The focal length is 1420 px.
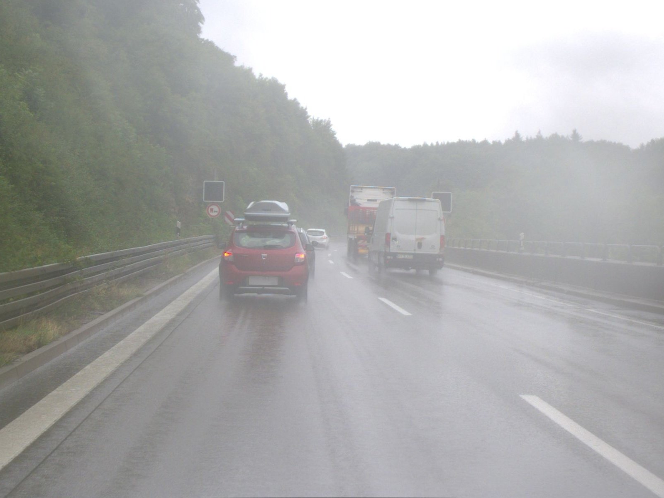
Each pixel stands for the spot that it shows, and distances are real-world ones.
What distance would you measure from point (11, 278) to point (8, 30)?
27.1 m

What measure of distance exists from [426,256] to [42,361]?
31673 mm

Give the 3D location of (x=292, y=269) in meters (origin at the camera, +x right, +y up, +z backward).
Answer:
(-0.73, -0.38, -26.27)

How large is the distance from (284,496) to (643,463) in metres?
2.84

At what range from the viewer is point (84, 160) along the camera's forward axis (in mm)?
37050

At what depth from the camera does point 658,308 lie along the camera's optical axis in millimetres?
27332

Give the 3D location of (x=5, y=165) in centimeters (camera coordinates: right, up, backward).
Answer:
(-641, 162, -2791)

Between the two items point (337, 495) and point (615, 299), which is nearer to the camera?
point (337, 495)

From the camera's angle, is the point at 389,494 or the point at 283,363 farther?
the point at 283,363

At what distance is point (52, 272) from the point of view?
1833cm

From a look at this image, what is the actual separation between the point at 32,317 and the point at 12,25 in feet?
87.2

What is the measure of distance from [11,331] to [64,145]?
18896 mm

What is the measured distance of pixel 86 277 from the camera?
69.1ft

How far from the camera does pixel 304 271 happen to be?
26.3 m

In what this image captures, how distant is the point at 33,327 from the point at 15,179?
337 inches

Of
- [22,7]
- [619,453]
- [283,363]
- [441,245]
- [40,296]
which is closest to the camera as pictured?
[619,453]

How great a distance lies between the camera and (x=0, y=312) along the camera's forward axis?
49.3ft

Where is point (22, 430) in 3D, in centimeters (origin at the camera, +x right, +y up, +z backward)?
(-224, -131, -1029)

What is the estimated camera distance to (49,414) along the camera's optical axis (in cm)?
1112

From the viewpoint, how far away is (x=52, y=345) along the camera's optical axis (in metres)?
15.9

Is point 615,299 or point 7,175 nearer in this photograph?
point 7,175

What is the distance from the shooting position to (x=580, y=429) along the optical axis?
430 inches

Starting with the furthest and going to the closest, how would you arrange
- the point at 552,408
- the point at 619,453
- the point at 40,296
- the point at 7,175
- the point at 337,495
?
1. the point at 7,175
2. the point at 40,296
3. the point at 552,408
4. the point at 619,453
5. the point at 337,495
